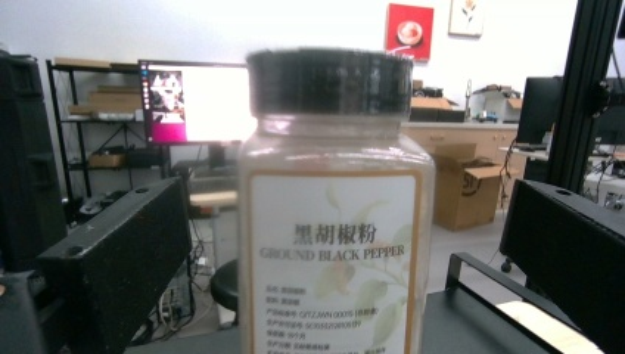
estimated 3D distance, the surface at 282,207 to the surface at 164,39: 2.87 m
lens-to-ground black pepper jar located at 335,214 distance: 0.10 m
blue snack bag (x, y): not in the image
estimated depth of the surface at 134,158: 2.49 m
